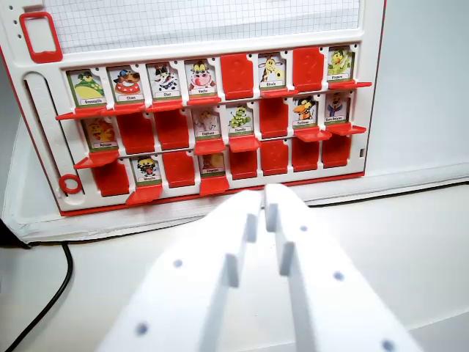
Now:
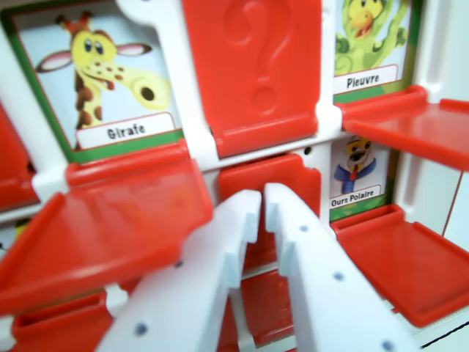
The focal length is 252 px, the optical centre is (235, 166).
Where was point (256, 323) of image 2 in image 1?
[294, 159]
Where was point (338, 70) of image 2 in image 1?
[329, 73]
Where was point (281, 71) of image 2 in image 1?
[313, 71]
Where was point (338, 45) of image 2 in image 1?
[329, 66]
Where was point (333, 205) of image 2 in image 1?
[326, 120]
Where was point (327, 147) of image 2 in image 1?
[324, 95]
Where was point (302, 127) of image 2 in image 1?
[316, 86]
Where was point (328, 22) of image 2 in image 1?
[326, 60]
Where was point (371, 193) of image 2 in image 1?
[341, 118]
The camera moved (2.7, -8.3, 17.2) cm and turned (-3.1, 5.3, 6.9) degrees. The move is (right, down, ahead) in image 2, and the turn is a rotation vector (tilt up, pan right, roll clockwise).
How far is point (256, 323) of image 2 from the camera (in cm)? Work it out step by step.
Same point in image 1: (294, 159)
Lens distortion: small
Corrected for the turn = (294, 159) rotated by (3.1, -5.3, -6.9) degrees = (268, 140)
Disparity in y = 140 - 323 = -183 px
Pixels from centre = 140 - 166 = -26 px
Depth = (focal length × move down - pixels from centre × move ahead) / disparity = (252 × (-8.3) - (-26) × 17.2) / (-183) = (-2091.6 - (-447.2)) / (-183) = -1644.4 / (-183) = 9.0 cm
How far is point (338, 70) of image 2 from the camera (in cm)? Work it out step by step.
Same point in image 1: (329, 73)
Lens distortion: small
Corrected for the turn = (329, 73) rotated by (3.1, -5.3, -6.9) degrees = (293, 51)
Disparity in x = 293 - 338 = -45 px
Pixels from centre = 293 - 235 = 58 px
Depth = (focal length × move right - pixels from centre × move ahead) / disparity = (252 × 2.7 - 58 × 17.2) / (-45) = (680.4 - 997.6) / (-45) = -317.2 / (-45) = 7.0 cm
